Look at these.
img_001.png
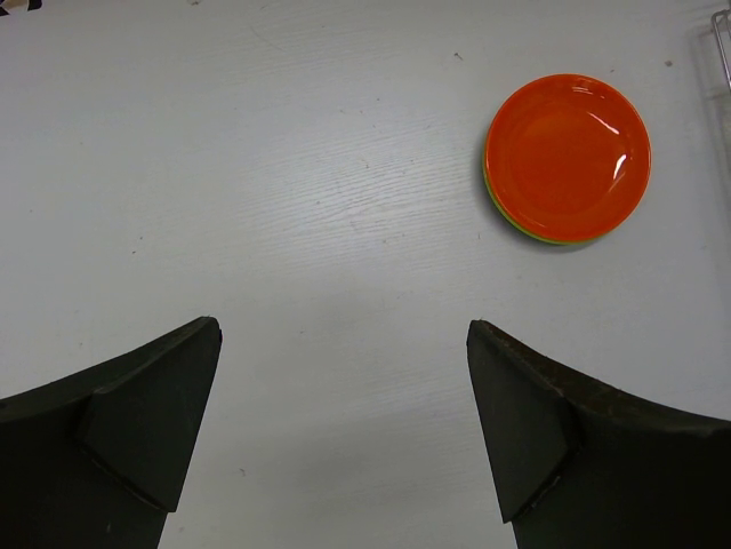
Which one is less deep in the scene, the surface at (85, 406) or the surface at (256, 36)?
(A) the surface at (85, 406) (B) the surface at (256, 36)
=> A
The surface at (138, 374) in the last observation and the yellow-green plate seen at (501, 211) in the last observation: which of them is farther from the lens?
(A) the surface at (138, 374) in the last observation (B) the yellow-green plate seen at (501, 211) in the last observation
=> B
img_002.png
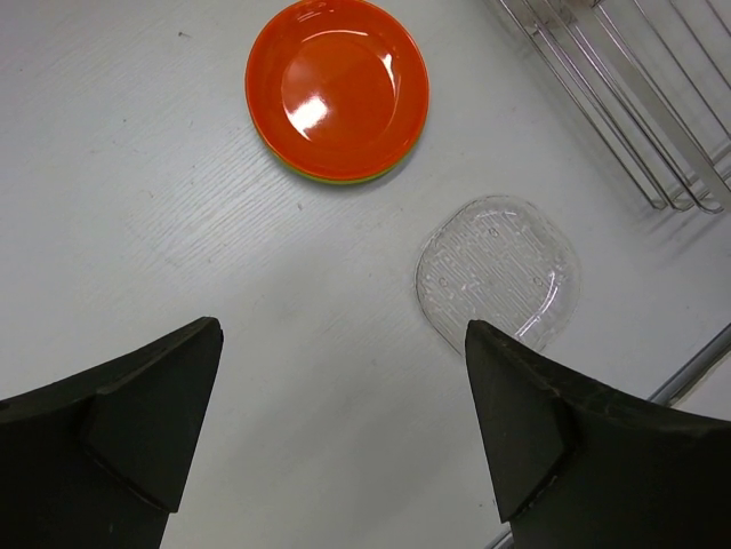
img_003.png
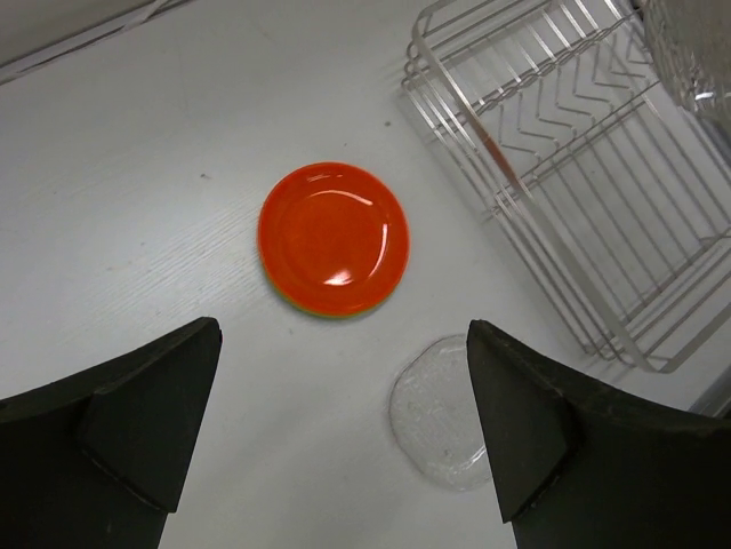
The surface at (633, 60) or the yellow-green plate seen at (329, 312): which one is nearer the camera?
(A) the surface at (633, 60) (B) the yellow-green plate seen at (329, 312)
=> B
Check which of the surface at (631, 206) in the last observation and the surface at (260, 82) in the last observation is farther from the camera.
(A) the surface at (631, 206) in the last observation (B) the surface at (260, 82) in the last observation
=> A
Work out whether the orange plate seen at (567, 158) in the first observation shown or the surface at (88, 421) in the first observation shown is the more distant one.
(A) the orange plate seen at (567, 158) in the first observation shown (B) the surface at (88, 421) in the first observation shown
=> A
